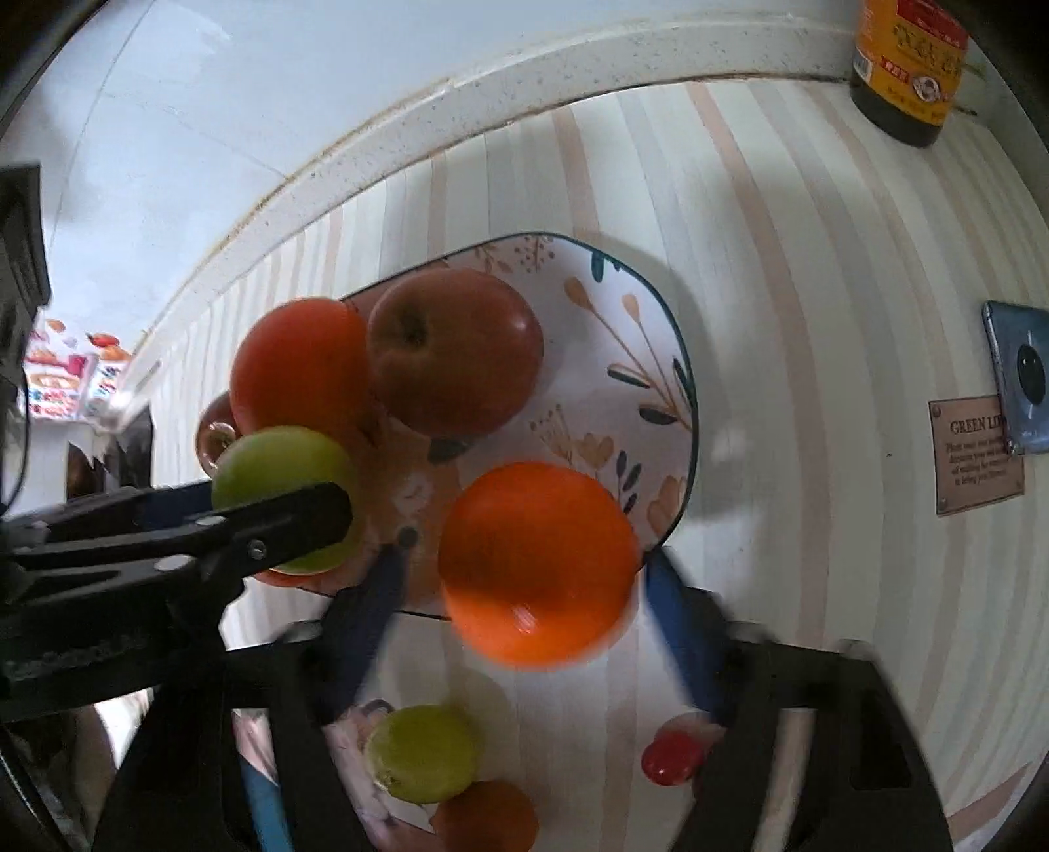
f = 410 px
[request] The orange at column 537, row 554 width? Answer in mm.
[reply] 48 mm
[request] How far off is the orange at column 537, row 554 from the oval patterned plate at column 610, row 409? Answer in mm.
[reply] 80 mm
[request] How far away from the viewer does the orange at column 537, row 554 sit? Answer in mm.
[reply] 87 mm
